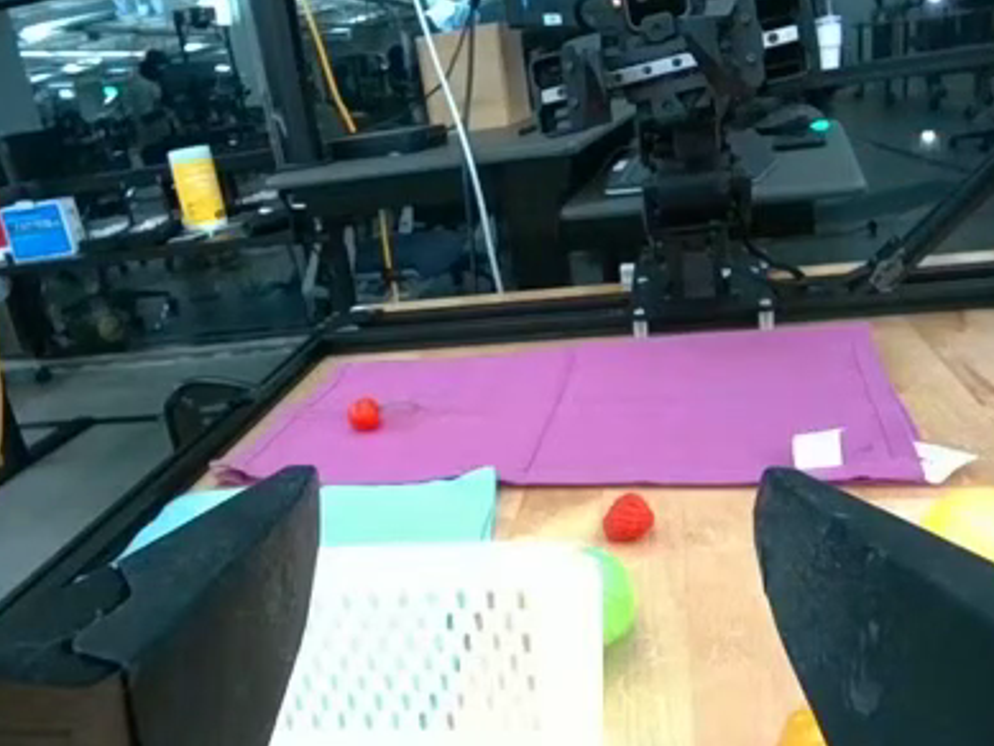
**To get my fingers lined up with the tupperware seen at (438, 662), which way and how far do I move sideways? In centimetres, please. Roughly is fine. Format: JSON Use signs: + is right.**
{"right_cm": -2}

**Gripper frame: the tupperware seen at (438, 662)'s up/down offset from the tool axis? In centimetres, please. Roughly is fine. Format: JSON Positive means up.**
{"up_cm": -16}

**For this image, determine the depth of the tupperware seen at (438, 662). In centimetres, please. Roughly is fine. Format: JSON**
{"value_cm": 31}

